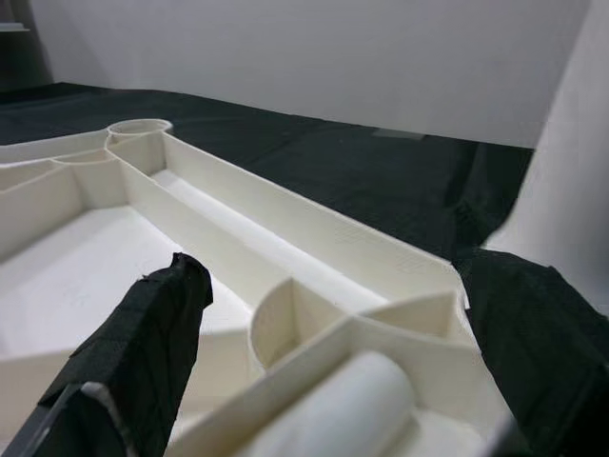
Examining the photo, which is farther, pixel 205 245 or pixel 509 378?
pixel 205 245

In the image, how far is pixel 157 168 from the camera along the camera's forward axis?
1.281 feet

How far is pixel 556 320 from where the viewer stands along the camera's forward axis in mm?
68

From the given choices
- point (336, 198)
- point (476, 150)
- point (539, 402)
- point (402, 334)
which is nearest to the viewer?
point (539, 402)

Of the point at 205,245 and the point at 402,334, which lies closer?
the point at 402,334

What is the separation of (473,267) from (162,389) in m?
0.074

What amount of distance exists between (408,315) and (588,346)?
0.113 metres

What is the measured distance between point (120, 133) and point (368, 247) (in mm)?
281

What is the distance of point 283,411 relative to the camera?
14.2 centimetres

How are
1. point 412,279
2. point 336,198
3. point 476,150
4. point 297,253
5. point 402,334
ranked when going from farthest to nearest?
point 476,150, point 336,198, point 297,253, point 412,279, point 402,334

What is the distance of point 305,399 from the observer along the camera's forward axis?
0.473ft

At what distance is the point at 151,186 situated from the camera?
277 mm

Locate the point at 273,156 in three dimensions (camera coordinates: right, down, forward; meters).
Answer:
(-0.047, -0.086, 0.476)

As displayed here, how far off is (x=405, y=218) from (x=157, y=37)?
724 mm

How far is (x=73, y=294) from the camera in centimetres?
22.5

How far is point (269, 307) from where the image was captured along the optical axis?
0.177m

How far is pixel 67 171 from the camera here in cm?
29.9

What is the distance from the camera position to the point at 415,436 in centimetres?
15.2

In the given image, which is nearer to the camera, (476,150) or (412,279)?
(412,279)

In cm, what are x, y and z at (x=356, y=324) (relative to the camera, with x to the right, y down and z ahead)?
(1.8, 3.9, 15.8)

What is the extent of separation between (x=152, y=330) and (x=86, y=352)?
0.035 feet

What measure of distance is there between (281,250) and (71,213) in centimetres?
17.2

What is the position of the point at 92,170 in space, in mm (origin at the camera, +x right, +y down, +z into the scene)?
(-176, -45, 310)
